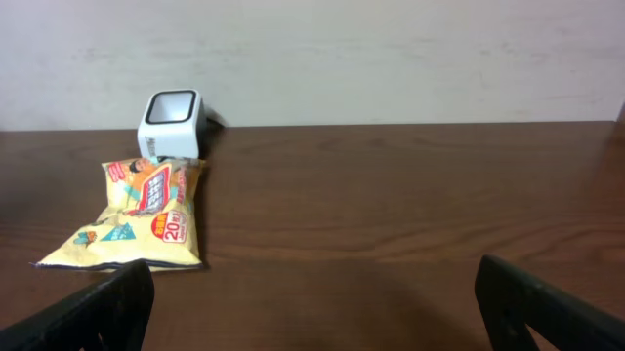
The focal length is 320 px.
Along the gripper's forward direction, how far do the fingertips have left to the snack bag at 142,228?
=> About 17.8 centimetres.
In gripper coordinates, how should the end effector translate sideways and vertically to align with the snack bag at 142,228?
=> Left: 16.0 centimetres, down: 10.1 centimetres.
